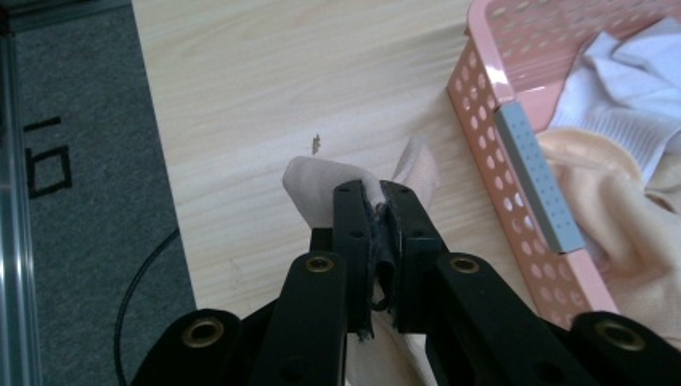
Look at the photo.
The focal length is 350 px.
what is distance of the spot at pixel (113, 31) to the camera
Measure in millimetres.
1021 millimetres
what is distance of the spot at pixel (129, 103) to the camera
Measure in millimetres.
968 millimetres
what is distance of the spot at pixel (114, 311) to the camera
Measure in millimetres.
848 millimetres
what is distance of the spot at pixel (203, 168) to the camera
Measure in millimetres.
260 millimetres
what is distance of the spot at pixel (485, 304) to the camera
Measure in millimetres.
62 millimetres
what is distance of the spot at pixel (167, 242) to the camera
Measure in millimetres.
882 millimetres
